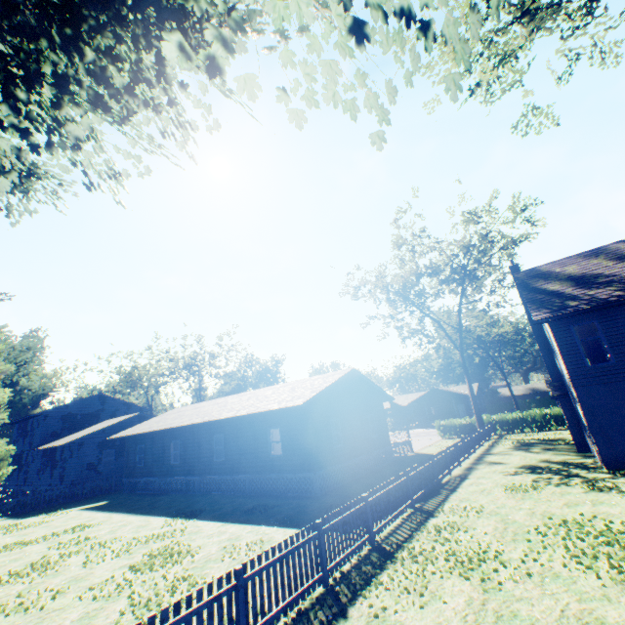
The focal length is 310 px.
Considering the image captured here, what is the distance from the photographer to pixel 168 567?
30.4 feet

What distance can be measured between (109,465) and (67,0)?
43704 millimetres

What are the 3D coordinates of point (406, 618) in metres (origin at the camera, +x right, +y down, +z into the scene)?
(1.70, 5.54, 5.65)

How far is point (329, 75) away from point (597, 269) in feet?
61.5

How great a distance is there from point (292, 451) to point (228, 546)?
6.92m

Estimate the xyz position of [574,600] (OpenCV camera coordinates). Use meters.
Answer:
(4.65, 5.10, 5.54)

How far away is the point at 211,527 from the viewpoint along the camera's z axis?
12.9m

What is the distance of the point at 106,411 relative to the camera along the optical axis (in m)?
38.8

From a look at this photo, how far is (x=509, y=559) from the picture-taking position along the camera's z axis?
23.7 ft

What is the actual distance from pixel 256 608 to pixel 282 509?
9.36 metres

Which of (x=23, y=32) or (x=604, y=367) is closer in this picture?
(x=23, y=32)

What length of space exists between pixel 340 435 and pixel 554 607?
14.0 meters

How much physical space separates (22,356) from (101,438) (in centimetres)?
1681

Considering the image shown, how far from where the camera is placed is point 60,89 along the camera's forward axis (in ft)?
23.9

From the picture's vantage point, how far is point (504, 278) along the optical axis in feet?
103

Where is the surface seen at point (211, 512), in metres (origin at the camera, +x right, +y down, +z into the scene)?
(-5.02, 9.92, 15.52)

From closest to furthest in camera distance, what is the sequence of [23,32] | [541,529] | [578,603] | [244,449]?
[578,603] < [23,32] < [541,529] < [244,449]

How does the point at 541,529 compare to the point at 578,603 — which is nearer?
the point at 578,603

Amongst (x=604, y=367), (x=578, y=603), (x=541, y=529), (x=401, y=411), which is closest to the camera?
(x=578, y=603)

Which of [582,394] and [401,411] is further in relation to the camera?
[401,411]

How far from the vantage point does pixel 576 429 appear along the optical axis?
18109 millimetres

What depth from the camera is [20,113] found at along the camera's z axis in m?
6.76

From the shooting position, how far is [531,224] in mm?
29406
